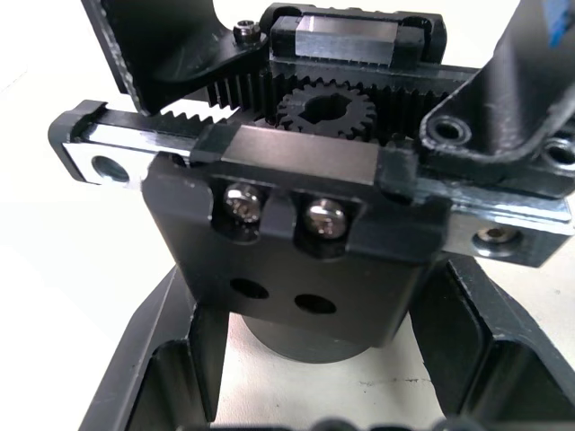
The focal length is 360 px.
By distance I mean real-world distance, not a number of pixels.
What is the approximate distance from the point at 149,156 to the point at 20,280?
0.09 meters

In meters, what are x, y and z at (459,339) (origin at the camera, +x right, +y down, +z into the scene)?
(0.032, 0.024, 0.065)

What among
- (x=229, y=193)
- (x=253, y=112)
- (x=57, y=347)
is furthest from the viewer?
(x=57, y=347)

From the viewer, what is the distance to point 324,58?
7.0 cm

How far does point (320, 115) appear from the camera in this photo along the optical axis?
0.223 feet

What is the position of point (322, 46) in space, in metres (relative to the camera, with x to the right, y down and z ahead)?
(0.007, -0.032, 0.069)

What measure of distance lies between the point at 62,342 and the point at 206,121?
0.270 feet

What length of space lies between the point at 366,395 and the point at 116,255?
8.7 cm

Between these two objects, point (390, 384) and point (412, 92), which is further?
point (390, 384)

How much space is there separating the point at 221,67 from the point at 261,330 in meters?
0.07

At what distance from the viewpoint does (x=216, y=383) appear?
0.07 m

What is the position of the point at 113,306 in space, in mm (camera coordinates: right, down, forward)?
(-52, 28, 106)

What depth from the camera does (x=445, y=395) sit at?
7.1 centimetres

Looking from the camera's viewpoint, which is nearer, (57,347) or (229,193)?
(229,193)

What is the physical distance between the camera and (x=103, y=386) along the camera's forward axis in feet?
0.18

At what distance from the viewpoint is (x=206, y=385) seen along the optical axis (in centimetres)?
6.8

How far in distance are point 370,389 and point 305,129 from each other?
0.231 ft

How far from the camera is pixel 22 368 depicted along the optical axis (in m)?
0.10

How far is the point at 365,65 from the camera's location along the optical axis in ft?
0.23

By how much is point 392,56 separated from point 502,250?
4.0cm

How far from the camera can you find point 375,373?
9.4cm

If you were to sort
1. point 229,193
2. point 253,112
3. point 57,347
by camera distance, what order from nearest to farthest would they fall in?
point 229,193, point 253,112, point 57,347
